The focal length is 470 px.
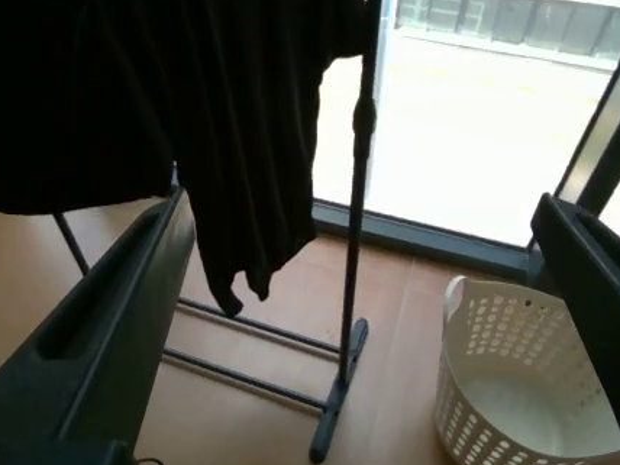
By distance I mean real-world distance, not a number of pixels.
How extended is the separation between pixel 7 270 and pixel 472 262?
1.430 metres

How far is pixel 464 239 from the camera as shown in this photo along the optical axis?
1.541 meters

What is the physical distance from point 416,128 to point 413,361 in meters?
0.695

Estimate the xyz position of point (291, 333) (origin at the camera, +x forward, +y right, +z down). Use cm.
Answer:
(125.1, -4.9, 27.1)

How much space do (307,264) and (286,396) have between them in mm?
409

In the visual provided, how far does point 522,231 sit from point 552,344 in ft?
1.641

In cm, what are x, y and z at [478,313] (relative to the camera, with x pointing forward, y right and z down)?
(109.3, 39.7, 19.3)

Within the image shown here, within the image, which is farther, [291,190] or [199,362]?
[199,362]

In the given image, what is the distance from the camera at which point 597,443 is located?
90.3 cm

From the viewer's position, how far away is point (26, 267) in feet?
4.706

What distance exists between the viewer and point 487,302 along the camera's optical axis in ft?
3.540

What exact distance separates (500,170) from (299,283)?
70.5 centimetres

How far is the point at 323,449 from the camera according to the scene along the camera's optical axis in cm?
104.0

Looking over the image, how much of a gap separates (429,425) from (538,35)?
97.4cm

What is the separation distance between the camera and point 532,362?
114.9cm

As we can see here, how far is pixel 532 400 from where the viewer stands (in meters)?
1.127

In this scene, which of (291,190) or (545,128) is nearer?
(291,190)

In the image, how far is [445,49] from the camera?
1.225 meters

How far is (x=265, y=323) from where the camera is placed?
4.221 feet

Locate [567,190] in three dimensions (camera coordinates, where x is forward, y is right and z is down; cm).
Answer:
(123.7, 69.2, -11.2)
